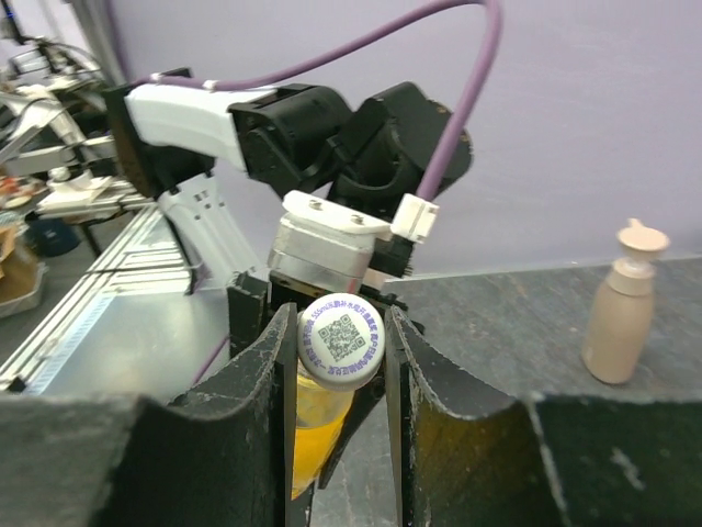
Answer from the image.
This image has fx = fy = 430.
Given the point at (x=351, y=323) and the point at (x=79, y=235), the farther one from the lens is the point at (x=79, y=235).
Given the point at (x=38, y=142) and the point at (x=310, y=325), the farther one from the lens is the point at (x=38, y=142).
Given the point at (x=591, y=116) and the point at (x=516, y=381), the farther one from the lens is the point at (x=591, y=116).
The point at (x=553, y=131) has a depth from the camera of 27.4 in.
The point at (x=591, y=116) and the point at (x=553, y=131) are 2.3 in apart.
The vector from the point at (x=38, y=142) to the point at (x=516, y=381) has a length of 32.8 in.
